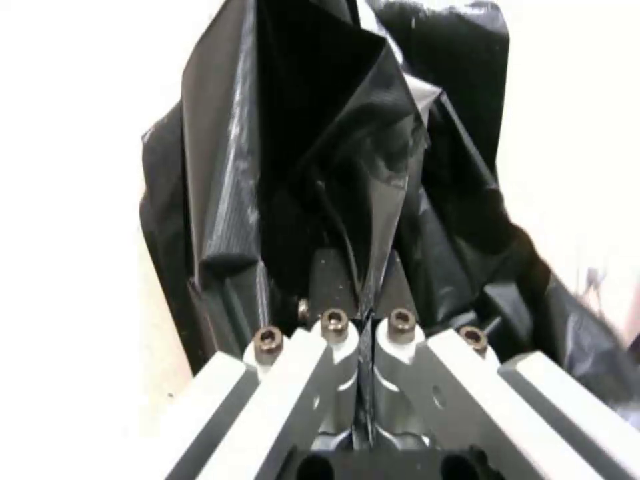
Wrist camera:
is the camera less than 10 cm away from the point at (310, 178)
Write 1 for yes and 0 for no.
Answer:
0
nearer the camera? the point at (71, 455) or the point at (374, 215)
Answer:
The point at (374, 215).
What's the distance between the point at (523, 213) and the point at (127, 131) in centimeters?
Answer:
~45.9 cm.
Let me know the depth of the point at (353, 238). Give it in centimeters.
Answer:
~13.2 cm.
